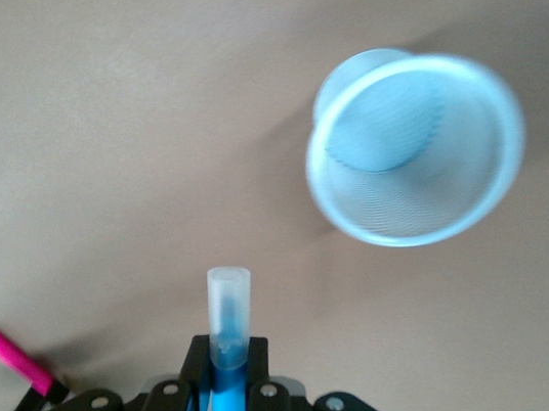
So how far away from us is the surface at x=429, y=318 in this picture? 33.7 centimetres
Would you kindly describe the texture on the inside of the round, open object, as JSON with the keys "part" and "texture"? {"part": "inside of the round, open object", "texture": "fine mesh-like grid"}
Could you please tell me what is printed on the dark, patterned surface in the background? The background surface is actually a plain, light beige-grey, with no print visible on it.
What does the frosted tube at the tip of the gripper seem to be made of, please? Translucent plastic or silicone
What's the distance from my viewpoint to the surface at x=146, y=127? 28.5 centimetres
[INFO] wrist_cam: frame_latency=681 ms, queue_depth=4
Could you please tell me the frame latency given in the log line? 681 ms
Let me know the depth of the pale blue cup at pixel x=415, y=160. 26.6 centimetres
